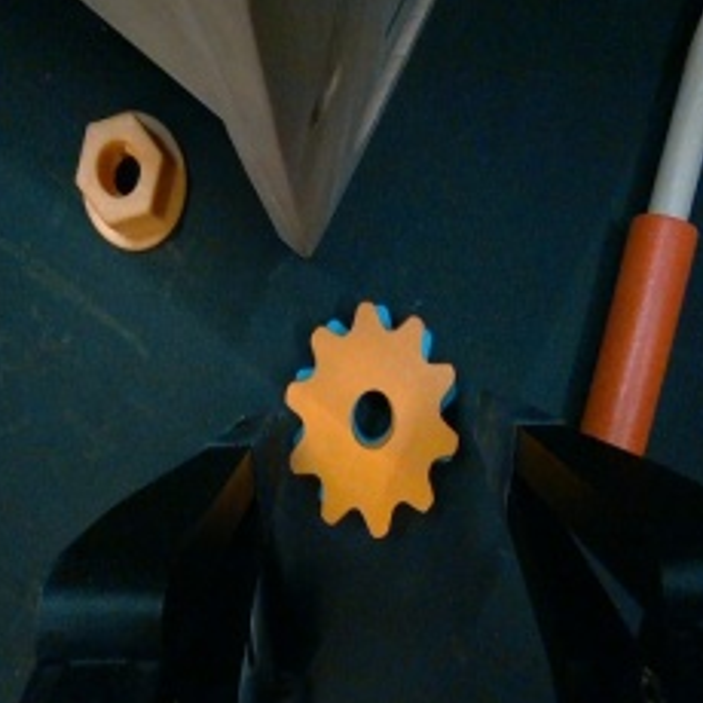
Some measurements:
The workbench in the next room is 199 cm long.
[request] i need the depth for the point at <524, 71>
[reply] about 159 mm
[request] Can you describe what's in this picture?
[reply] Open black gripper jaws are on either side of an orange gear with blue edges on a dark surface, with an orange flanged nut, a pointed grey object and a rod with an orange-red sleeve nearby.
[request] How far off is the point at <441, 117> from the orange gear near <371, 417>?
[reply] about 77 mm
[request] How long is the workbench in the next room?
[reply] 199 cm
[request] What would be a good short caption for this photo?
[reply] Toothed gear between open gripper jaws
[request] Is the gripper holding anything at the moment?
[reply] No, its jaws are open
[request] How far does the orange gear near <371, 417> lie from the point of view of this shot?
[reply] about 152 mm
